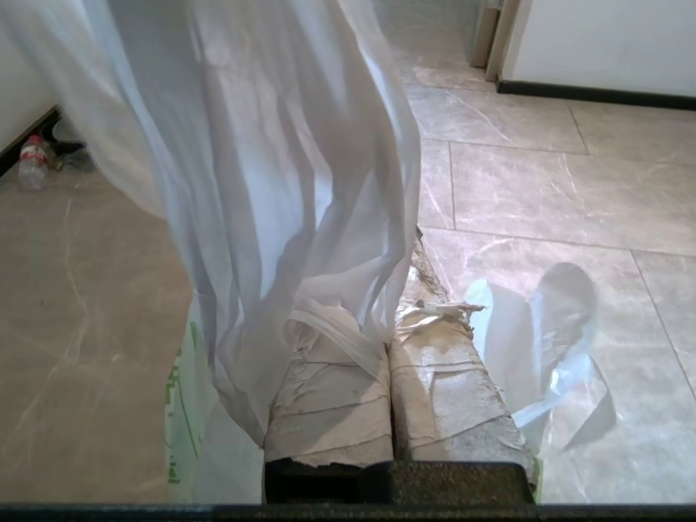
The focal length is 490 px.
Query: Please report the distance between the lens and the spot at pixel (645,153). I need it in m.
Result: About 1.46 m.
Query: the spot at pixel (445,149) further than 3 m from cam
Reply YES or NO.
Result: NO.
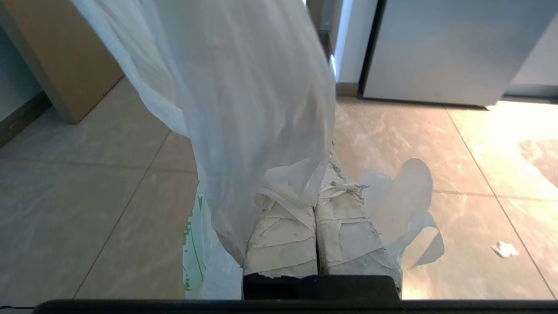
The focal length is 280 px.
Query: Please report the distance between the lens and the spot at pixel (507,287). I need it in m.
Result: About 0.72 m.
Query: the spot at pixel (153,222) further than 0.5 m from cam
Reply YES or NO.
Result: YES.
